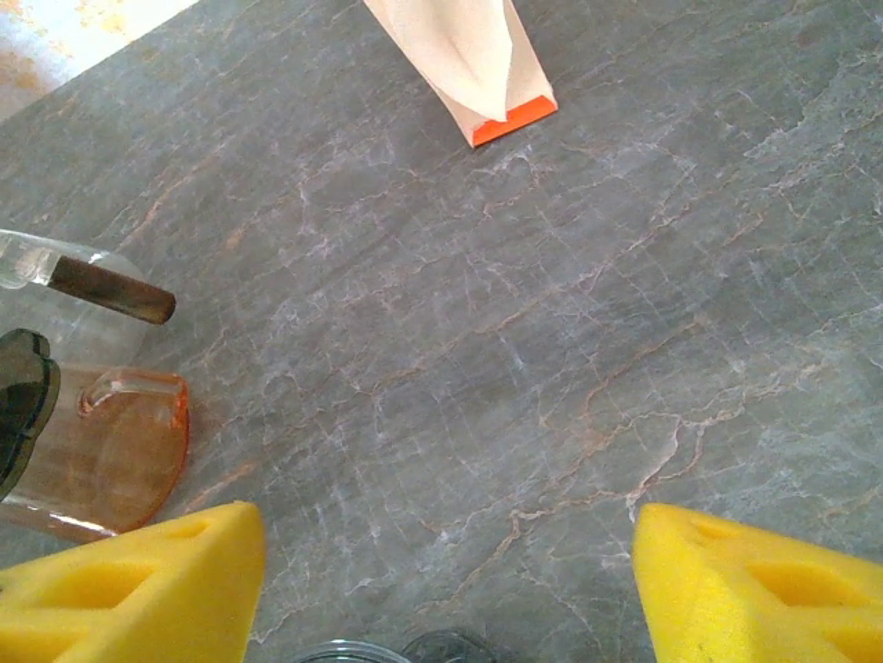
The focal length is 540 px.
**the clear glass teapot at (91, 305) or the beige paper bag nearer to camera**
The beige paper bag is the nearer one.

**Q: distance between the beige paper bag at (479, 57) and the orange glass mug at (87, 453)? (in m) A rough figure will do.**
About 0.28 m, straight-line.

